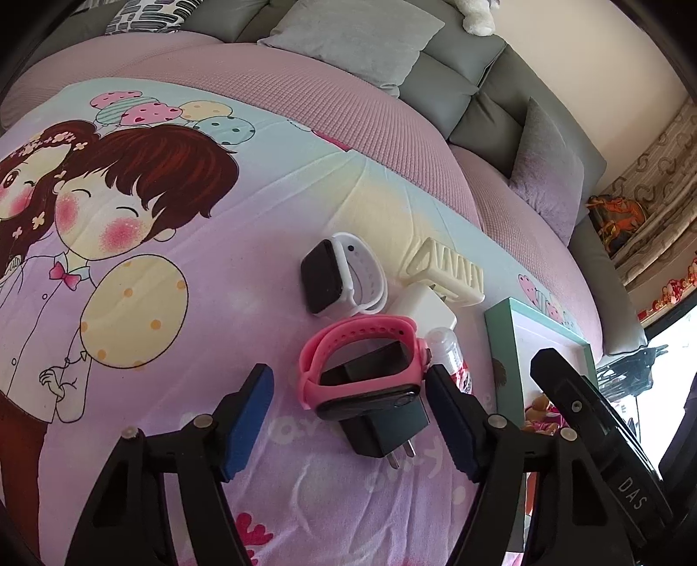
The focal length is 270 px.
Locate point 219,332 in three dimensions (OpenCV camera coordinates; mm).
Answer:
(-63, 16, 121)

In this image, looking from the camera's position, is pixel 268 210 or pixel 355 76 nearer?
pixel 268 210

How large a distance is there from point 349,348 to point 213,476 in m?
0.102

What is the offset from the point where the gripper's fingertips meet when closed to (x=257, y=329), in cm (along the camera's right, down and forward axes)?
(-4.6, -1.9, 0.1)

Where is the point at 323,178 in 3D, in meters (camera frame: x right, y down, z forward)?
(-0.020, -0.103, 0.211)

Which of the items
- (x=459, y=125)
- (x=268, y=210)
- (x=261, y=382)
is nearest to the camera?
(x=261, y=382)

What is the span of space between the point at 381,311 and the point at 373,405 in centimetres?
8.2

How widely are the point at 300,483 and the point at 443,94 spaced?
944mm

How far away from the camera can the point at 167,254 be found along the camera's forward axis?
4.78 inches

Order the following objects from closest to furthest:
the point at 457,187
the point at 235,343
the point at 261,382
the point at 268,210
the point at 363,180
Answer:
1. the point at 261,382
2. the point at 235,343
3. the point at 268,210
4. the point at 363,180
5. the point at 457,187

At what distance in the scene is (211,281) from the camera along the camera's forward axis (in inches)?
5.08

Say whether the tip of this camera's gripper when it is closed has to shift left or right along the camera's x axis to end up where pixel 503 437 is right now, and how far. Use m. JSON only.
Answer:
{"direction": "right", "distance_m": 0.046}

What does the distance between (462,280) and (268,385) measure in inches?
5.23

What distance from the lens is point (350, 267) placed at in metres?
0.180

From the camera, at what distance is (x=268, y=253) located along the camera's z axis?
15.3 cm

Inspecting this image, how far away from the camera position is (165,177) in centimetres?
13.7

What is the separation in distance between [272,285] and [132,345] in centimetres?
8.4

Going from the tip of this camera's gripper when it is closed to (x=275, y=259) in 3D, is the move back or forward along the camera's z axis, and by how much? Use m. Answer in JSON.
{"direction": "forward", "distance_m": 0.023}

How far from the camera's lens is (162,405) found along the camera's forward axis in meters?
0.092

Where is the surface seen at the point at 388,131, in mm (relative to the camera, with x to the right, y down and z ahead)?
(66, -268, 362)

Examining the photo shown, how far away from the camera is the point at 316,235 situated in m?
0.177

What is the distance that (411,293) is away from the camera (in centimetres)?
16.4

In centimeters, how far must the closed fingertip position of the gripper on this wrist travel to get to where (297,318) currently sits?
3.9

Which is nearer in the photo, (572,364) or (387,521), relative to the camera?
(387,521)

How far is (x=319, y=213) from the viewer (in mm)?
189

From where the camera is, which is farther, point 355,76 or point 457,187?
point 355,76

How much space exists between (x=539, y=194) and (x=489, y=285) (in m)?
0.666
